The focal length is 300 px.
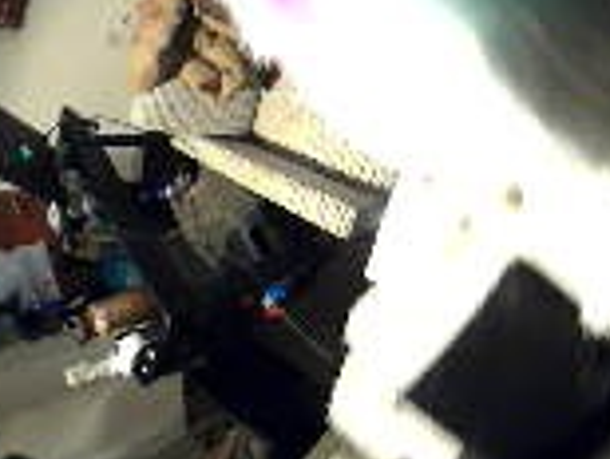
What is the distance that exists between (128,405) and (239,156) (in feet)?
6.282

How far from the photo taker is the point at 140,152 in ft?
7.273

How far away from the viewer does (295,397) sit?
1.428 m

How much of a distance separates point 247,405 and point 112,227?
1.027 meters

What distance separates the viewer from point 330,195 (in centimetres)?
66.8

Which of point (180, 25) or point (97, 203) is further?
point (97, 203)

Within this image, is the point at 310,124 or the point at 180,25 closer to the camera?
the point at 180,25

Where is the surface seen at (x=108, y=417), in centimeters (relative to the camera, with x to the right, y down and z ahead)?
(-120.6, 123.5, 152.6)

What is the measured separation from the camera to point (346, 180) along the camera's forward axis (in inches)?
32.31

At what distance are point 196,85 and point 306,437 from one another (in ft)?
4.881

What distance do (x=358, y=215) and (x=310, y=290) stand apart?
85.3 centimetres

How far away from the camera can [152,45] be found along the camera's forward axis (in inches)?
22.48

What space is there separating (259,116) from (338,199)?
18.18 inches

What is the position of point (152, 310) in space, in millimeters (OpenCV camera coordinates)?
(-349, 197, 650)

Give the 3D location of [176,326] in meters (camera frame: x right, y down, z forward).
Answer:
(-0.295, 0.233, 0.662)

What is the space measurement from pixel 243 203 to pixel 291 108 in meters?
0.418

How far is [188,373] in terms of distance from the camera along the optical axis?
4.422 feet

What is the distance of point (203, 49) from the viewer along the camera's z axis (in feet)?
2.166

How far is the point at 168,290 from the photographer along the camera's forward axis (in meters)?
0.680

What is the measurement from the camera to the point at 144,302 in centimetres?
64.0
